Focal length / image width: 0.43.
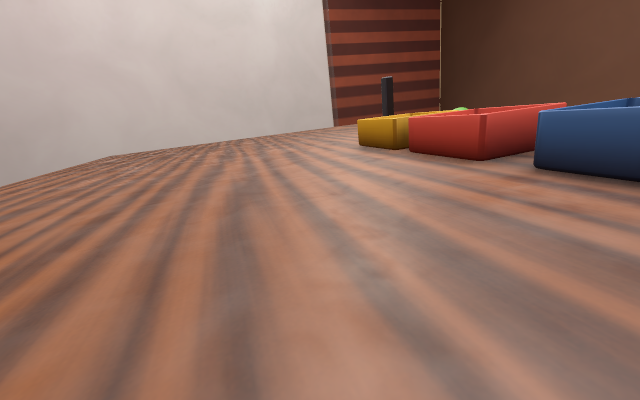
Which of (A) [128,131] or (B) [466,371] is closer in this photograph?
(B) [466,371]

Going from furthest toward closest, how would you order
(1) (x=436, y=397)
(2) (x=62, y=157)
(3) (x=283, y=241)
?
(2) (x=62, y=157), (3) (x=283, y=241), (1) (x=436, y=397)

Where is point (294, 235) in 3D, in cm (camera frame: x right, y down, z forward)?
(-1.5, 2.1, 17.2)

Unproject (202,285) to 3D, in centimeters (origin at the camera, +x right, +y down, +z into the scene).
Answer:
(-5.3, 3.8, 12.9)

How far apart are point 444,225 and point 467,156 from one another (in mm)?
196

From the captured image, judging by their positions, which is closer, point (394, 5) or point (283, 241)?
point (283, 241)

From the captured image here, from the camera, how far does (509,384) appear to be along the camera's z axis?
69 millimetres

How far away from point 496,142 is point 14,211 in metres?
0.544

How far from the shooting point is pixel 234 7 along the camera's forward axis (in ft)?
4.525

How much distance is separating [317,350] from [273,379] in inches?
0.58

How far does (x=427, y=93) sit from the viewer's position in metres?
2.606

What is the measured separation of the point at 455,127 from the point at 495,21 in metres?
2.639

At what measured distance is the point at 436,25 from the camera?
2478 mm

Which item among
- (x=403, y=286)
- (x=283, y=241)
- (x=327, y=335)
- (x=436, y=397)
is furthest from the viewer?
(x=283, y=241)

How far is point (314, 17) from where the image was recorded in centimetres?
151.2

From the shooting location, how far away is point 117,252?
17.6 cm

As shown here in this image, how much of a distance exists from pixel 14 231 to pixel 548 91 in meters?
2.676

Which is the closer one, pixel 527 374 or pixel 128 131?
pixel 527 374

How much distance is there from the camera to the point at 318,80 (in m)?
1.596

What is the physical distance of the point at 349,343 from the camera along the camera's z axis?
8.7 cm

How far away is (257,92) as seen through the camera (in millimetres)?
1504

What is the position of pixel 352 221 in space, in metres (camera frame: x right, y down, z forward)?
(0.021, 0.014, 0.183)

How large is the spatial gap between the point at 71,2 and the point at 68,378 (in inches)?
66.63
